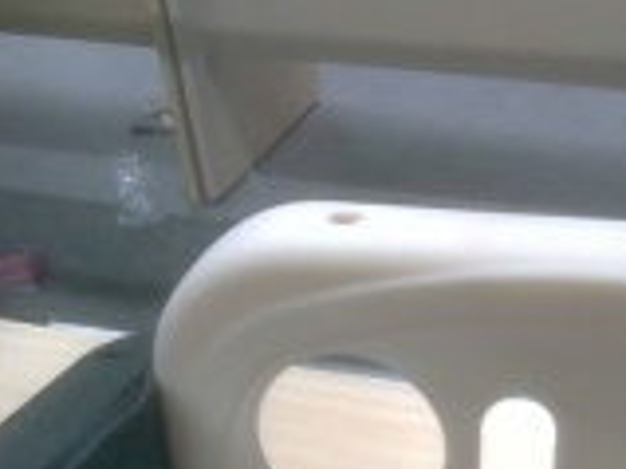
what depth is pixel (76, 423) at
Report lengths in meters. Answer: Its depth is about 0.08 m.
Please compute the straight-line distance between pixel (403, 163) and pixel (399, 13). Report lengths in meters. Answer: Best guess: 0.55 m.
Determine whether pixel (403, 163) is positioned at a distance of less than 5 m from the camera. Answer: Yes
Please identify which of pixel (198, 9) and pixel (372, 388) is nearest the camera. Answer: Should be pixel (372, 388).
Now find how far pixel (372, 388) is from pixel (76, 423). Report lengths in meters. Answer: ~0.32 m
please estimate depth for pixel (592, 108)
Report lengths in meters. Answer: The depth is 2.20 m.
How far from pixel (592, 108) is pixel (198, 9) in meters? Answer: Looks like 1.08 m.
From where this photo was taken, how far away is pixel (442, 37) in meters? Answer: 1.50 m, roughly.
